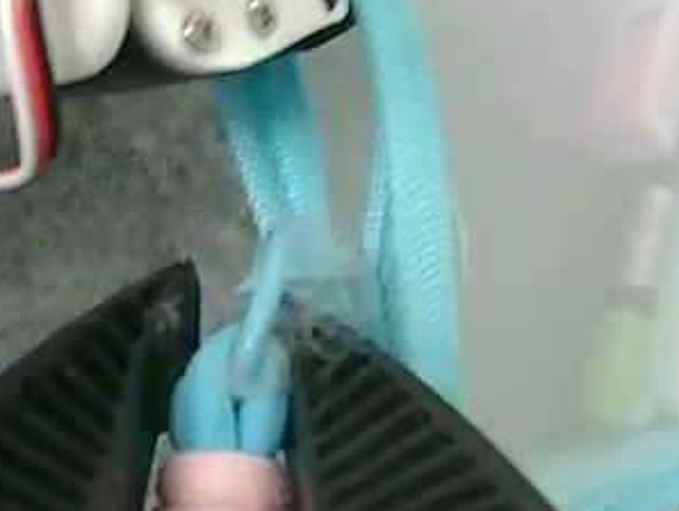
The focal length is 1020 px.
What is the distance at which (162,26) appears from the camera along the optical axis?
0.118 m

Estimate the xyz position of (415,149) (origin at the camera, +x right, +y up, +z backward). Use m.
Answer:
(0.010, 0.014, -0.137)

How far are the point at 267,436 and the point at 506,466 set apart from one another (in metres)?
0.030

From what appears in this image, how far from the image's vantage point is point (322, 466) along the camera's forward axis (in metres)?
0.103

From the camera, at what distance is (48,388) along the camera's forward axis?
4.20 inches

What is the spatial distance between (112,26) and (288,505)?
0.057 m

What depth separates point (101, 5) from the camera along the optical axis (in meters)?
0.112

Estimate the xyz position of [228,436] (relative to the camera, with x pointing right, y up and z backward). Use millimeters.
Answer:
(-12, -20, -117)

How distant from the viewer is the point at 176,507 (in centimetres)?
11.5

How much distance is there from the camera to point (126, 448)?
10.5 cm

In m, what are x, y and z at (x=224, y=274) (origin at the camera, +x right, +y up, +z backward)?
(-0.030, -0.005, -0.267)

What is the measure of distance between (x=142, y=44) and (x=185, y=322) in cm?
3.4

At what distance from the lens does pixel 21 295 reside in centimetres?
25.2

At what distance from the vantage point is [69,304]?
256 millimetres

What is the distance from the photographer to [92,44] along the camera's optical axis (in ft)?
0.374
